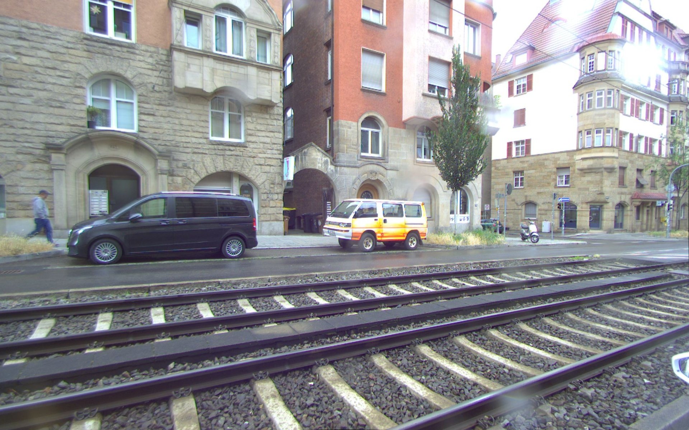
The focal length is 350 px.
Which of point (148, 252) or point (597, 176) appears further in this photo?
point (597, 176)

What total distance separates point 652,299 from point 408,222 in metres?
8.17

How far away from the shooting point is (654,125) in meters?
37.2

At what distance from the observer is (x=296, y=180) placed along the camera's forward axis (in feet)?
73.1

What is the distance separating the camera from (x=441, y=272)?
8.78 metres

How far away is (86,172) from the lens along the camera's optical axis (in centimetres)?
1297

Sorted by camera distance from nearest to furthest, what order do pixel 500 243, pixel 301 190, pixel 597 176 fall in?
1. pixel 500 243
2. pixel 301 190
3. pixel 597 176

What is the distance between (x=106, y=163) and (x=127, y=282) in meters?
6.49

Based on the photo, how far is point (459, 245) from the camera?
51.4ft

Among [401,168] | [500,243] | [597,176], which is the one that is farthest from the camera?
[597,176]

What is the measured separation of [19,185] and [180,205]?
6.46m

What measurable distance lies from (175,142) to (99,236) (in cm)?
605

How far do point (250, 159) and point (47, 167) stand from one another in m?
6.94

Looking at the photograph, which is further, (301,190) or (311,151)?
(301,190)

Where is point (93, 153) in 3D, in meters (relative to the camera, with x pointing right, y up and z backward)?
(-9.10, 2.23, -12.69)

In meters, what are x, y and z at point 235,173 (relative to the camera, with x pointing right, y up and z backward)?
(-4.87, 1.84, -15.43)

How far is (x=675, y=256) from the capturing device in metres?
13.2

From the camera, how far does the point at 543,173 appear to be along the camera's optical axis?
118ft

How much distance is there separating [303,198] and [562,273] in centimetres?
1515

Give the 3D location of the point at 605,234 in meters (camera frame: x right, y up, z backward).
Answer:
(20.80, -1.35, -28.41)

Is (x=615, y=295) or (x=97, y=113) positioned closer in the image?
(x=615, y=295)

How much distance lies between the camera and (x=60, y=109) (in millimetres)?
12112

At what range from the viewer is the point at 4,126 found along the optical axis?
37.4 feet
